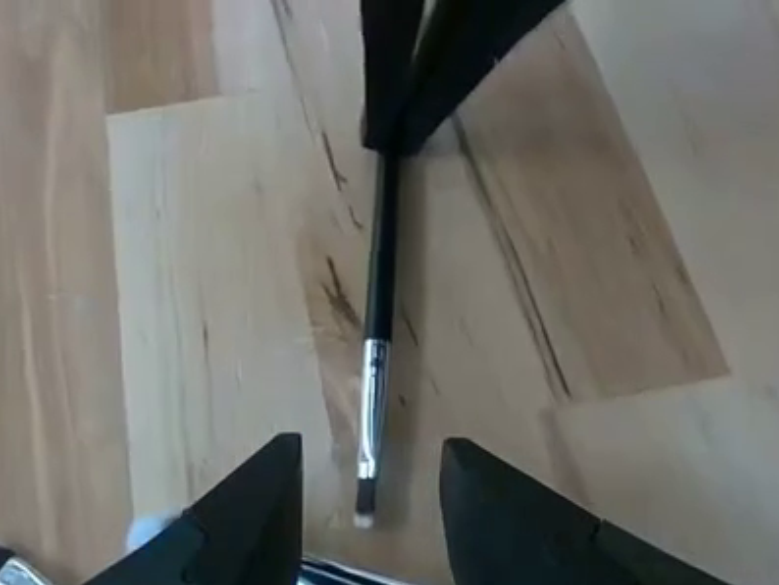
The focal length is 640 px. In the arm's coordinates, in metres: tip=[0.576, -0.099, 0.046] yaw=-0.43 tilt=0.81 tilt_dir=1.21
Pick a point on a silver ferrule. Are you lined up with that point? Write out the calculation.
Silver ferrule: pixel (375, 352)
Where the gripper would land if lowered straight down: (384, 503)
Gap right in the picture ≈ -0.001 m
Gap up in the picture ≈ 0.033 m
Picture right, in the arm's axes = (cos(yaw), sin(yaw)) = (cos(-0.43), sin(-0.43)) = (0.909, -0.417)
Picture up, in the arm's axes = (-sin(yaw), cos(yaw)) = (0.417, 0.909)
Move = gap right × picture right + gap up × picture up = -0.001 × (0.909, -0.417) + 0.033 × (0.417, 0.909) = (0.013, 0.030) m
Target = tip + move = (0.576, -0.099) + (0.013, 0.030) = (0.589, -0.069) m
Distance to move = √(0.013² + 0.030²) = 0.033 m
Lined up (within 0.02 m)? 0.033 ≥ 0.02, so no
